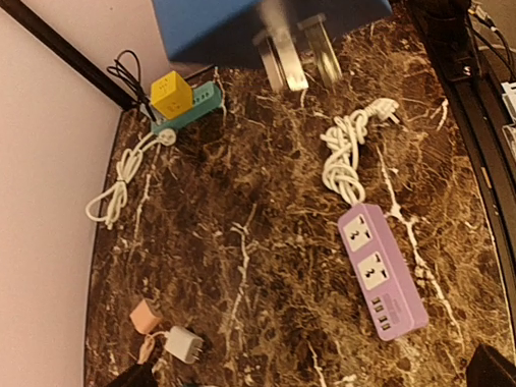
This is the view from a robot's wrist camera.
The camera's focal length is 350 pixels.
the way the purple power strip has to move sideways to be horizontally centred in the shot: left.
Sliding the blue plug adapter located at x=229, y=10 over to the purple power strip would move it in the image in this vertical direction: down.
The side of the image the blue plug adapter must move toward to reach the purple power strip is the right.
